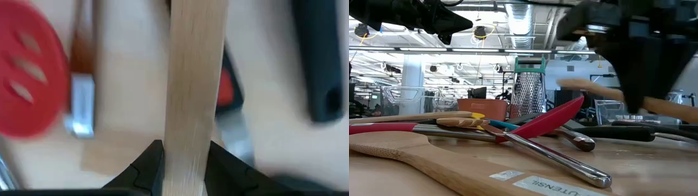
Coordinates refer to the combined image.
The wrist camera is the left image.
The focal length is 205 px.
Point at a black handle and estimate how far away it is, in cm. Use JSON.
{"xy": [321, 56], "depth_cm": 12.5}
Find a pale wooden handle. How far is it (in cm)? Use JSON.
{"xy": [190, 94], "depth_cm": 8.0}
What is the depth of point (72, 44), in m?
0.13
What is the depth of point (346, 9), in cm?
13.9
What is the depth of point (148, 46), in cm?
13.7
